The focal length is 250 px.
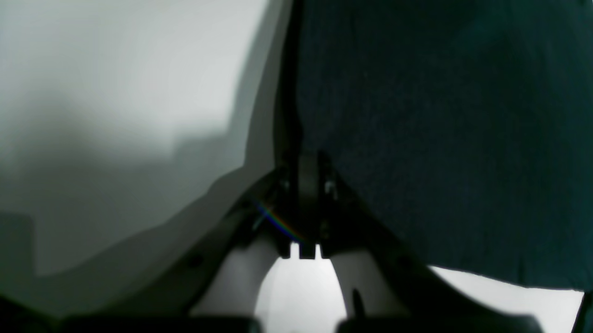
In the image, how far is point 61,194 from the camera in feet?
0.28

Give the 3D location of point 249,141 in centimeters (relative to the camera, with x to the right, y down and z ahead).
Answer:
(-2.4, -1.3, 11.6)

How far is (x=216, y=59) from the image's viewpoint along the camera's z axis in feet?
0.35

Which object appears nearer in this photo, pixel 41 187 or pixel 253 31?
pixel 41 187

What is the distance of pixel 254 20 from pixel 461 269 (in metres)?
0.18

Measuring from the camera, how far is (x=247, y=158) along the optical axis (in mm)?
115

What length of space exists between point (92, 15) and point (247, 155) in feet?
0.25

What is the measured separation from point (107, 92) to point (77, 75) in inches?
0.42

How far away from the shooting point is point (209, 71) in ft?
0.35

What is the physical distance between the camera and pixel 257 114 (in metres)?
0.12

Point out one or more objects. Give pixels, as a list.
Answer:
- shirt [440,115]

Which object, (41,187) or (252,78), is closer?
(41,187)

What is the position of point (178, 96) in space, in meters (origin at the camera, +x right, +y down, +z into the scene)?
(-0.050, -0.029, 0.101)

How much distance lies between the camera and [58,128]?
8.6 cm

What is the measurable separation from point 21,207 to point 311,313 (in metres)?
0.12

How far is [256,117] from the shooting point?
0.12 m

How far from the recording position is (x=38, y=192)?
3.30 inches
